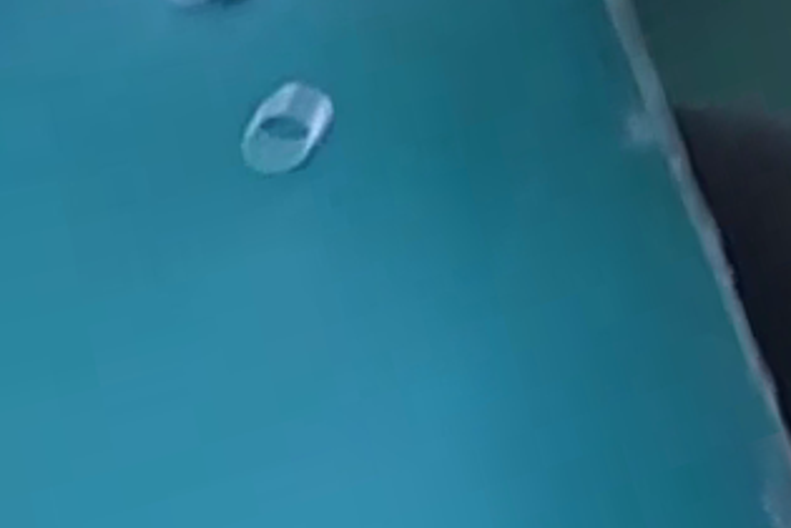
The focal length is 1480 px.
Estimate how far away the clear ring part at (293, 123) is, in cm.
42.1
